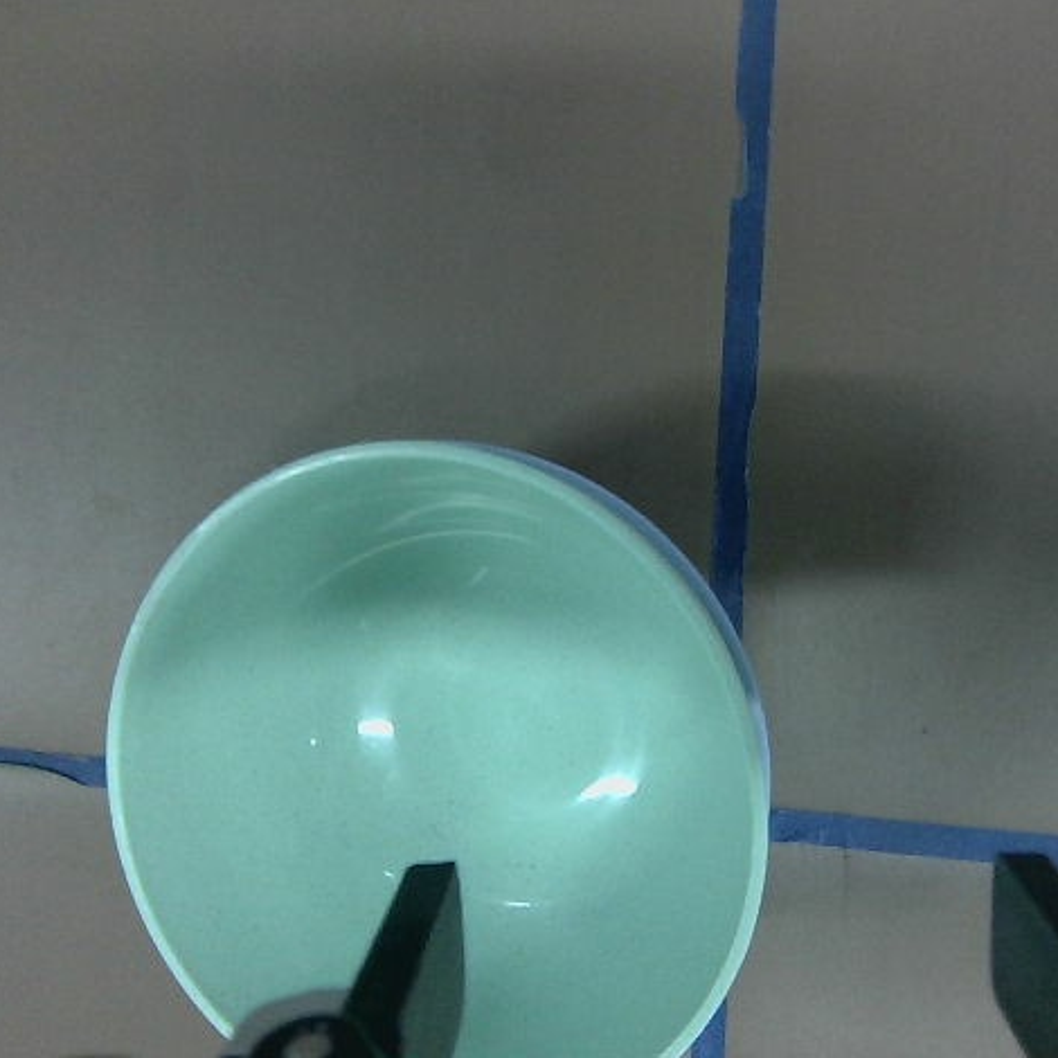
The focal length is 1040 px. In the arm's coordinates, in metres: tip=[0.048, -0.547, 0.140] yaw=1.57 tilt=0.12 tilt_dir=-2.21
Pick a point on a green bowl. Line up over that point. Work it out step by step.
Green bowl: pixel (422, 651)
Where the gripper would land: (734, 698)
Error right in the image ≈ -0.088 m
Error up in the image ≈ 0.017 m
Image right, in the arm's axes = (cos(yaw), sin(yaw)) = (cos(1.57), sin(1.57)) = (0.001, 1.000)
Image up, in the arm's axes = (-sin(yaw), cos(yaw)) = (-1.000, 0.001)
Move = error right * image right + error up * image up = -0.088 * (0.001, 1.000) + 0.017 * (-1.000, 0.001) = (-0.017, -0.088) m
New position = tip + move = (0.048, -0.547) + (-0.017, -0.088) = (0.031, -0.635) m
Length of the move = sqrt((-0.017)^2 + (-0.088)^2) = 0.090 m
Lined up before moving (within 0.02 m)? 0.090 >= 0.02, so no
